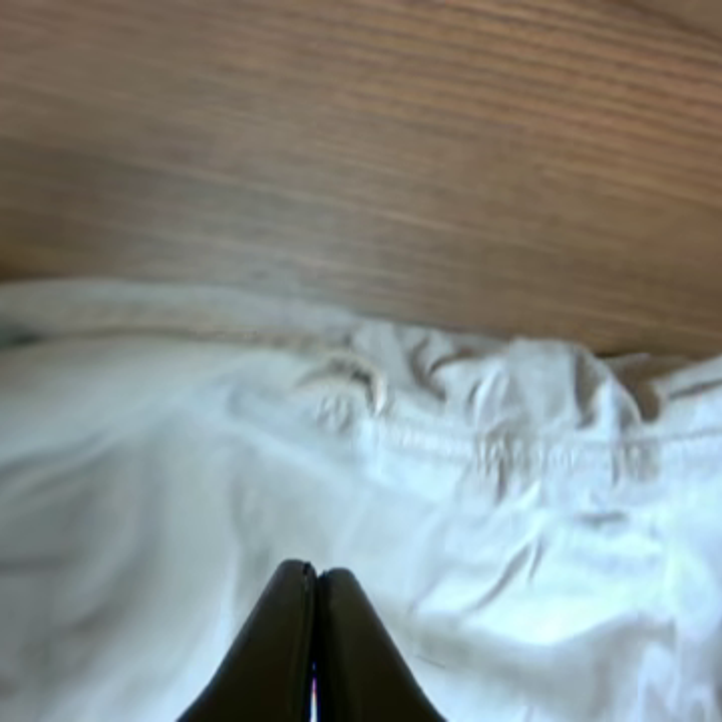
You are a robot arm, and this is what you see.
Need to know: does aligning with the white garment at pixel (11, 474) require a leftward move of the jaws?
yes

Is the white garment beyond where the jaws end up after a 7 centimeters advance along their pointing direction?
yes

